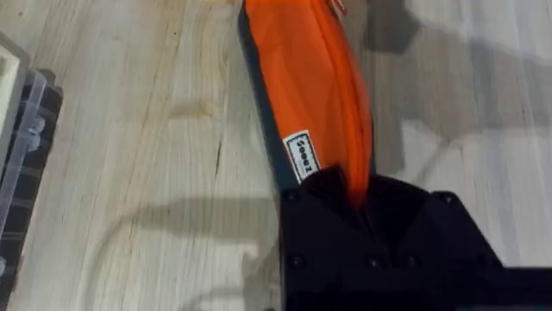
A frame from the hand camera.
Pixel <245, 259> vs the orange fabric @ <315, 86>: is the first one nearer the camera? Answer yes or no.
no

please estimate depth for pixel <219, 204>
In centimeters, please. Tell me briefly.
Approximately 25.2cm.

At what distance from the camera does pixel <29, 283> appear in centimeters? Answer in a sentence.
It's about 22.9cm away.

